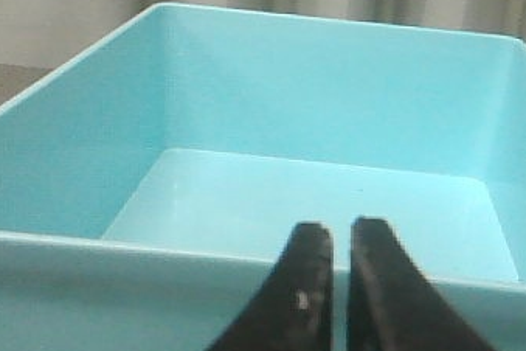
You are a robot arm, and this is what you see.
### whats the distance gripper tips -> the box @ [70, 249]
10.9 cm

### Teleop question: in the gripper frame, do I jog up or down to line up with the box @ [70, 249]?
down

